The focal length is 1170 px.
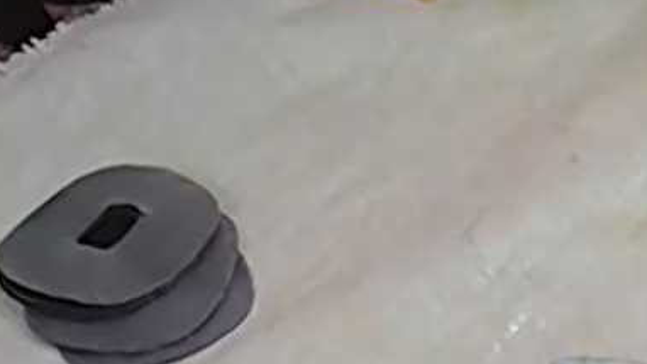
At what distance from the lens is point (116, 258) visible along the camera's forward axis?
46.9cm

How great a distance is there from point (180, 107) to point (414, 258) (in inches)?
5.79

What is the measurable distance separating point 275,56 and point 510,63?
0.362 ft

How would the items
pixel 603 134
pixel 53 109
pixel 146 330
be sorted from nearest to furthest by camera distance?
pixel 146 330, pixel 603 134, pixel 53 109

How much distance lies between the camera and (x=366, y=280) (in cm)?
45.3

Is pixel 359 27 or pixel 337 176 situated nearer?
pixel 337 176

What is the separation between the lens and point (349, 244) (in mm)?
473

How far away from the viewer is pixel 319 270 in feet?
1.52

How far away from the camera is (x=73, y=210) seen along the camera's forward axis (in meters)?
0.49

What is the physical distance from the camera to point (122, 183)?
506 mm

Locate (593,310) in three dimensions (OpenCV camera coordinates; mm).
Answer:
(101, 48, 430)

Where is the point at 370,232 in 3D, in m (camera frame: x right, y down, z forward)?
(0.019, 0.021, 0.476)

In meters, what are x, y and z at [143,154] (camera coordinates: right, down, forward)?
(-0.078, -0.011, 0.525)

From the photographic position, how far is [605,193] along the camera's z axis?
466mm

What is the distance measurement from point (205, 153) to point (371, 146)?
0.240 ft

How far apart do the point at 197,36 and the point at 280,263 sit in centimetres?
15.7

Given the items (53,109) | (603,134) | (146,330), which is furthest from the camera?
(53,109)

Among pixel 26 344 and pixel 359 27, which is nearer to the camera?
pixel 26 344

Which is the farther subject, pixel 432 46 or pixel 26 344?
pixel 432 46

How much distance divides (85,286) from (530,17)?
0.26m

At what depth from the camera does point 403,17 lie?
58.7 cm

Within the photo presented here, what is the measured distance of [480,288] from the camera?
44.0 cm

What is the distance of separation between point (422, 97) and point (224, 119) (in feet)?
0.29
